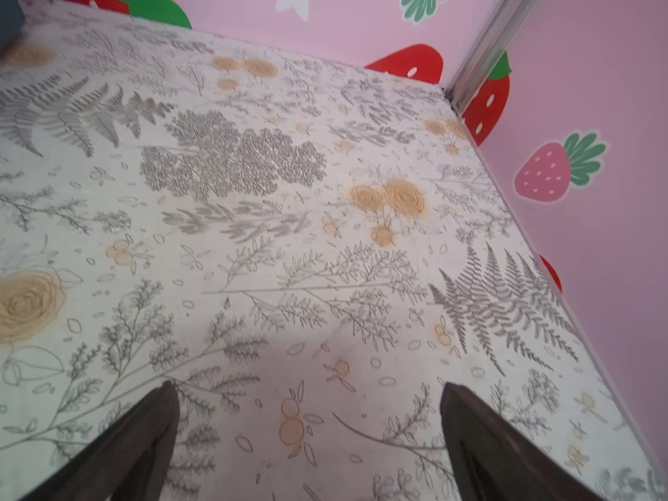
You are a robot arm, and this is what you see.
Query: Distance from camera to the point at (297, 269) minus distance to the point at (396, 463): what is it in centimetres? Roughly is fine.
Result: 4
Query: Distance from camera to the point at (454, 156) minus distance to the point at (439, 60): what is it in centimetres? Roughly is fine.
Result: -9
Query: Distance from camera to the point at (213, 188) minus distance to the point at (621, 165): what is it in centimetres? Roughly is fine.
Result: -7
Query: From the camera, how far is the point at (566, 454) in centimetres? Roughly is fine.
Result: 19
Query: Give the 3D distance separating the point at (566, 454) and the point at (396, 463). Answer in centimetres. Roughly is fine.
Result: 12
